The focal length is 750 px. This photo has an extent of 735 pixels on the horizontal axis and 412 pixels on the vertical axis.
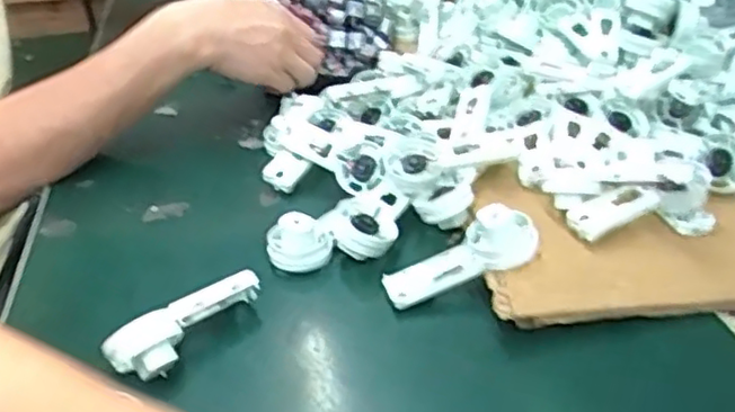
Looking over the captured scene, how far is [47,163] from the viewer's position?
1.974 ft

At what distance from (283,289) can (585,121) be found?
0.262 metres

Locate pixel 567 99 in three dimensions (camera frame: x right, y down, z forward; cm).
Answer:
(15.4, -8.2, 57.6)

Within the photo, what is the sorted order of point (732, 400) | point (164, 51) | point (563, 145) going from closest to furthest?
point (732, 400)
point (563, 145)
point (164, 51)

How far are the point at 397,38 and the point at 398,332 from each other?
45.8 cm

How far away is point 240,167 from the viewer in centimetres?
62.5

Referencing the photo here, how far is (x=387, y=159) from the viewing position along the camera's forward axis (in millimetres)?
545

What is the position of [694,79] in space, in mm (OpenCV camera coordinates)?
(237, -92, 544)

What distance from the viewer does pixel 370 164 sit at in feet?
1.816

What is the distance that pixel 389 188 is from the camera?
1.722 ft

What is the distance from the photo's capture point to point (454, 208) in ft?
1.618

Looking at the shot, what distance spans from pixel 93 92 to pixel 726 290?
1.582 feet

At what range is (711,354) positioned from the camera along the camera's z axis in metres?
0.392

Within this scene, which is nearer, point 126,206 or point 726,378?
point 726,378

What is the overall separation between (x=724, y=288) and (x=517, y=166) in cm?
15.9

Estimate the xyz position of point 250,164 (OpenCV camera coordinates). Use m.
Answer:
(-0.097, -0.034, 0.625)

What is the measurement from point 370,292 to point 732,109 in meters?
0.310

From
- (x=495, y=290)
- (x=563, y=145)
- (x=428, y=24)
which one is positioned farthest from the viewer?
(x=428, y=24)

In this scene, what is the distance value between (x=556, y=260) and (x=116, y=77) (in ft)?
1.254

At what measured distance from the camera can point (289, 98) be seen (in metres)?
0.695

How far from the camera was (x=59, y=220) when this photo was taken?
21.99 inches

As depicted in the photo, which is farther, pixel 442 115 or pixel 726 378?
pixel 442 115

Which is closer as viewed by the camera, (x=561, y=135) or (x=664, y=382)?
(x=664, y=382)
